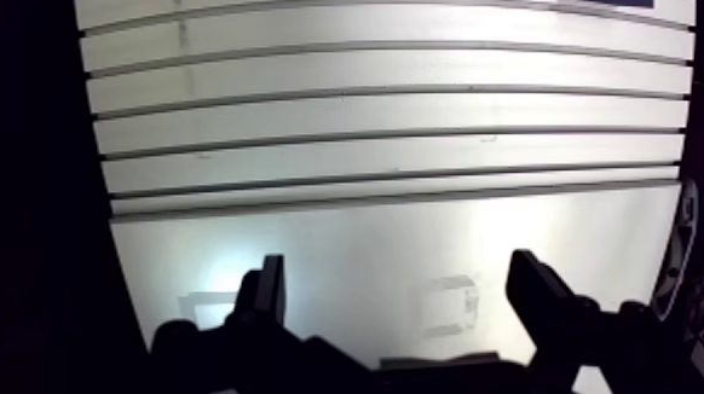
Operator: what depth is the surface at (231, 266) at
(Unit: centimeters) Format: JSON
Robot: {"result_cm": 54.5}
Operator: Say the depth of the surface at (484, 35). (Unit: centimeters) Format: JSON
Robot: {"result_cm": 48.3}
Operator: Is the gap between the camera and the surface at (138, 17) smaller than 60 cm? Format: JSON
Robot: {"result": true}
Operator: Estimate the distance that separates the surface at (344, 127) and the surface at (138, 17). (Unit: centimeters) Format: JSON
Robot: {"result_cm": 25.8}
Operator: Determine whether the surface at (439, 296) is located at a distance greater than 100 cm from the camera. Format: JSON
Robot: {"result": false}
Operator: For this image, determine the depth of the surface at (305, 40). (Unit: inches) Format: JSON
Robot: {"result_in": 18.4}
